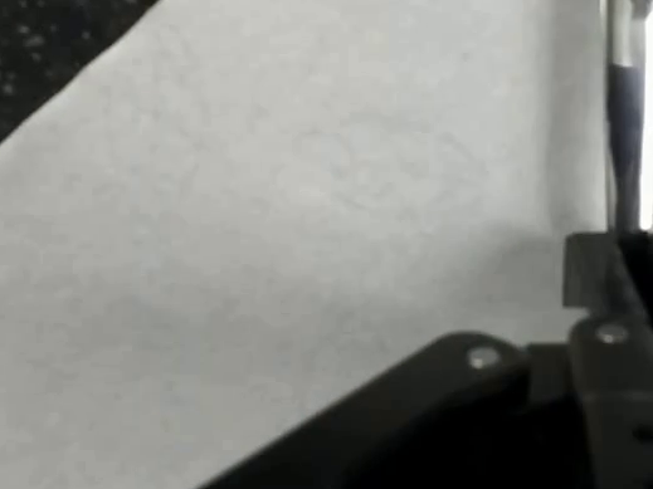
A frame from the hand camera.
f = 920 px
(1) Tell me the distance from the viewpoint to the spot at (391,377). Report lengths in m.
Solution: About 0.117 meters.
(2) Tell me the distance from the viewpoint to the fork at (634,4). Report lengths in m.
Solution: About 0.162 meters.
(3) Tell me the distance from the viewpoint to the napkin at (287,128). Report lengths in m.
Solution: About 0.182 meters.
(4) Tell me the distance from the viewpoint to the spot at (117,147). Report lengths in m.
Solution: About 0.187 meters.
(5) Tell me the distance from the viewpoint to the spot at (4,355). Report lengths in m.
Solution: About 0.198 meters.
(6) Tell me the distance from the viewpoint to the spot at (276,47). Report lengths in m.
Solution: About 0.179 meters.
